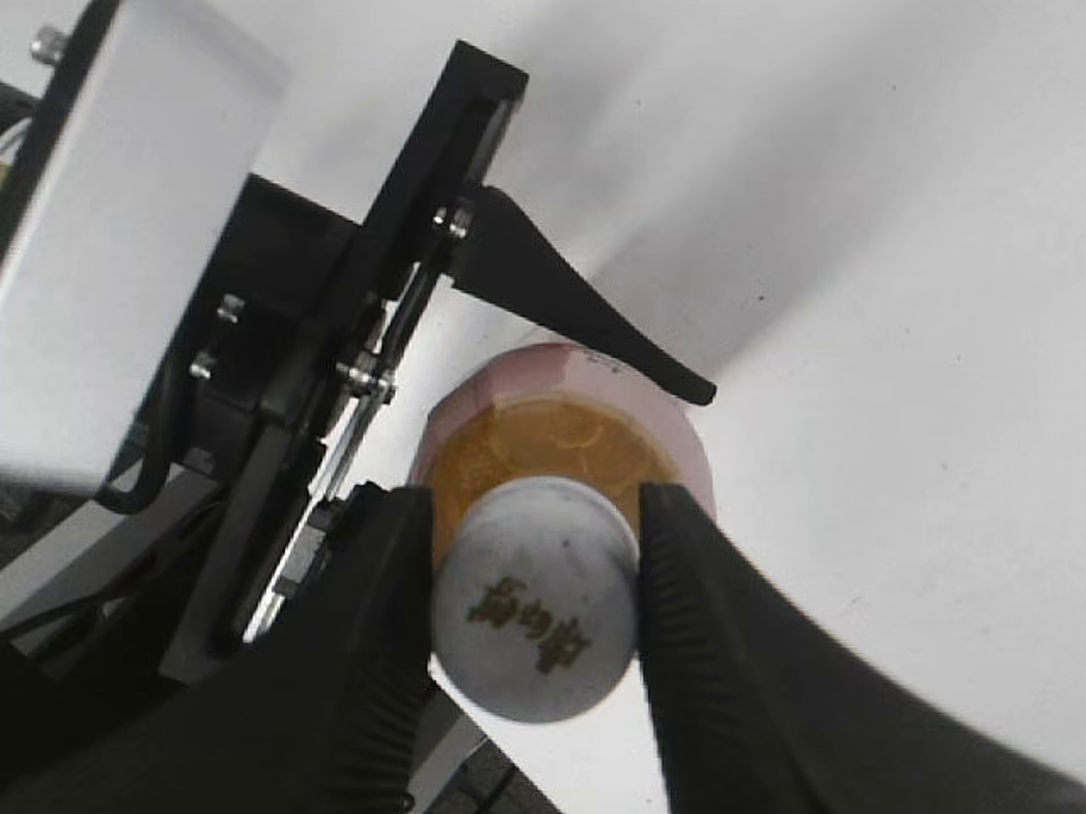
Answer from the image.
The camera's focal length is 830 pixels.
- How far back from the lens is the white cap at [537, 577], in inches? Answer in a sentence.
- Seen from the camera, the white cap at [537, 577] lies at a depth of 4.2 inches.
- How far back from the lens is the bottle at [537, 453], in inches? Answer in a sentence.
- Seen from the camera, the bottle at [537, 453] lies at a depth of 5.7 inches.
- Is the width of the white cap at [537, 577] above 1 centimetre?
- Yes
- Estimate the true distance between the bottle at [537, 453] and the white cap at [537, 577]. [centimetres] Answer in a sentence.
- The vector from the bottle at [537, 453] to the white cap at [537, 577] has a length of 4.0 centimetres.
